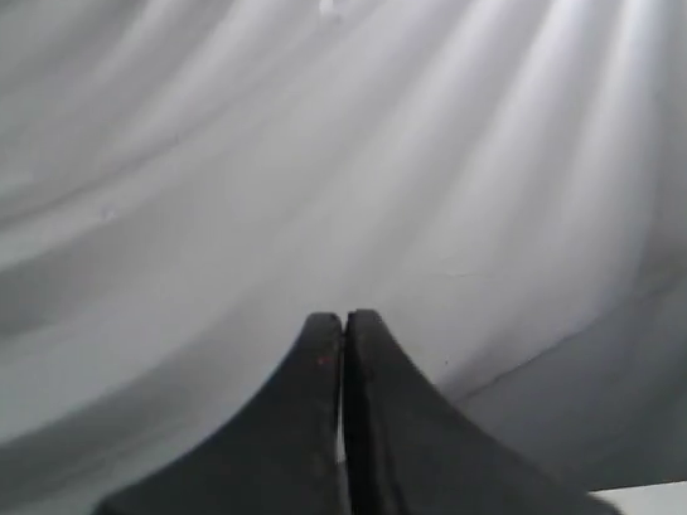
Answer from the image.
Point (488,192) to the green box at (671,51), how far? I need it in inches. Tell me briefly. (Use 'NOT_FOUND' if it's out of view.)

NOT_FOUND

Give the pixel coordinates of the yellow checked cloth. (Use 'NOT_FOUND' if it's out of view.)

NOT_FOUND

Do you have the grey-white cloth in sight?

yes

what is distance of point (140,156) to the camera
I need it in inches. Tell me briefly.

Estimated at 32.6 inches.

